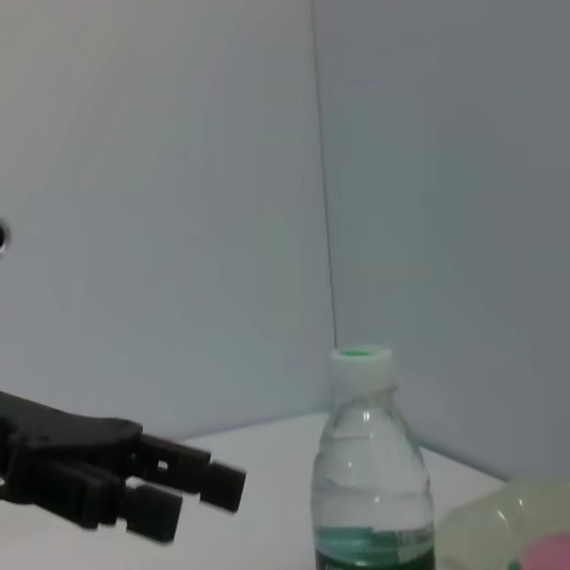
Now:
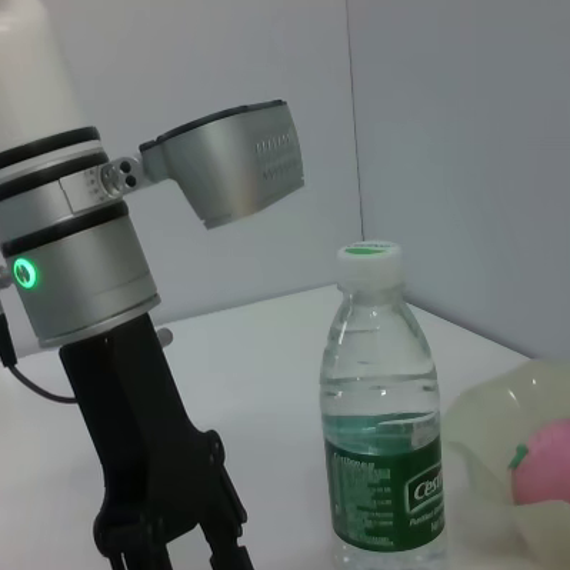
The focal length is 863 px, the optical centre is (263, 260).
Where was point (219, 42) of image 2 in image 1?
[202, 172]
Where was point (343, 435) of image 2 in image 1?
[335, 547]
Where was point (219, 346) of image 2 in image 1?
hidden
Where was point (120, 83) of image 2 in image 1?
[105, 208]
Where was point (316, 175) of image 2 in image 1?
[293, 301]
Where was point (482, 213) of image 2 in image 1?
[459, 337]
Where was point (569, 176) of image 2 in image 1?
[543, 298]
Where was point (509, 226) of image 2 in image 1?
[486, 349]
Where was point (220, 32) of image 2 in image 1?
[203, 163]
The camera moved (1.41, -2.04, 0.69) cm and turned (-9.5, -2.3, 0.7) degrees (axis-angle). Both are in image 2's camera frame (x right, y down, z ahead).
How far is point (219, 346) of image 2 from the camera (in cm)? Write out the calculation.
Same point in image 1: hidden, so can't triangulate
Depth by eye ≈ 82.1 cm
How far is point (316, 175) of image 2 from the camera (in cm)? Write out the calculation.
Same point in image 1: (293, 301)
Lens distortion: small
Without the rotation = (293, 301) rotated by (9.5, 2.3, -0.7) degrees = (328, 157)
Disparity in y = 157 - 175 = -18 px
Pixels from centre = 157 - 260 = -103 px
Depth = (focal length · move down - pixels from centre · move ahead) / disparity = (863 · (-2.04) - (-103) · 0.69) / (-18) = (-1760.52 - (-71.07)) / (-18) = -1689.45 / (-18) = 93.9 cm
